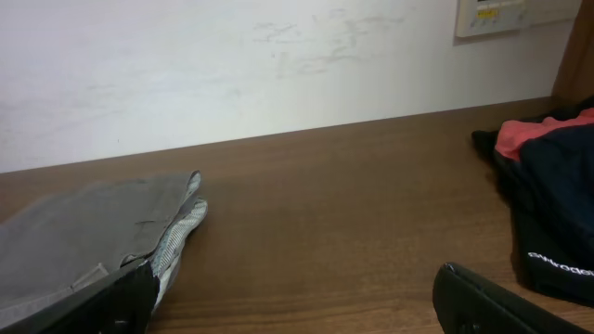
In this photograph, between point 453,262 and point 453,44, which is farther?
point 453,44

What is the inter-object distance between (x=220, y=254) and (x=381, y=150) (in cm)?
31.5

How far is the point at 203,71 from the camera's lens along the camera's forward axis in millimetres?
563

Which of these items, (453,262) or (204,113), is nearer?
(453,262)

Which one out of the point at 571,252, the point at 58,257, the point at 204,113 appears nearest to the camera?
the point at 571,252

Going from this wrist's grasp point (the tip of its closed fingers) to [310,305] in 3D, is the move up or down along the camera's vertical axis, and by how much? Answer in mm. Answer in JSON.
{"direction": "down", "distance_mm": 93}

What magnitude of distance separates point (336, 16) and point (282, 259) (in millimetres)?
426

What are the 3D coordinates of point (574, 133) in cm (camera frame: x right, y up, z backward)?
(34.0, 4.0, -36.2)

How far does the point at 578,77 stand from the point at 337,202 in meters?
0.574

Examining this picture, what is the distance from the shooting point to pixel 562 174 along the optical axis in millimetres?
324

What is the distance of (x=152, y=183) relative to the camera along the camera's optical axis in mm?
414

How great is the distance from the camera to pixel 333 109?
611 mm

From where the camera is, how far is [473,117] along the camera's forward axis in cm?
58.3

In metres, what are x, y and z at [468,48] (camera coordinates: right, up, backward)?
(0.331, 0.223, -0.568)

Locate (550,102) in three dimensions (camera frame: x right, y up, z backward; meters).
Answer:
(0.517, 0.128, -0.600)

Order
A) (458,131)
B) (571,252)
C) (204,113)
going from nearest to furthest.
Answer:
1. (571,252)
2. (458,131)
3. (204,113)

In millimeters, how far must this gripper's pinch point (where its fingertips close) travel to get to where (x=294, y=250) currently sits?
251

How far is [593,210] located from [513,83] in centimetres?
41.7

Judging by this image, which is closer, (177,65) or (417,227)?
(417,227)

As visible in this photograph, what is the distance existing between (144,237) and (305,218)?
0.188 metres

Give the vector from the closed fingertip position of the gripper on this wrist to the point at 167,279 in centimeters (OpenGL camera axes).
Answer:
(-12.4, -7.7, -20.0)

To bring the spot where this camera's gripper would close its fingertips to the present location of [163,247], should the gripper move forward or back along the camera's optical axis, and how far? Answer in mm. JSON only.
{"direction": "forward", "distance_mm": 218}

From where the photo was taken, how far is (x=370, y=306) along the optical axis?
0.875ft

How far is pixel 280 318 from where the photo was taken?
0.880 ft

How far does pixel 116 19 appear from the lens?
514mm

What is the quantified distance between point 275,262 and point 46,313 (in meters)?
0.278

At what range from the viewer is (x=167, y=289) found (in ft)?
0.994
